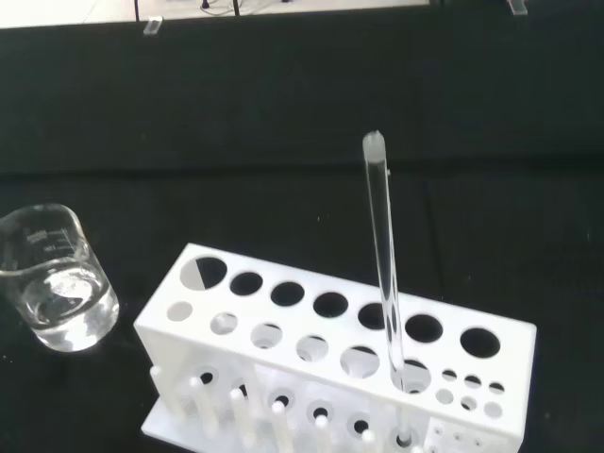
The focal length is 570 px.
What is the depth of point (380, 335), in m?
0.331
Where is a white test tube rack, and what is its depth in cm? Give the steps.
Position in the image: (269, 365)
Edges: (139, 334), (524, 424)
Span in the image = √((524 − 139)² + (424 − 334)²) = 395 px
True span ≈ 22.5 cm
Distance from the camera = focal length × true span ÷ span in the image = 570 × 22.5 ÷ 395 = 32.5 cm
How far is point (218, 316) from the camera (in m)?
0.355
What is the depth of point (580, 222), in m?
0.499
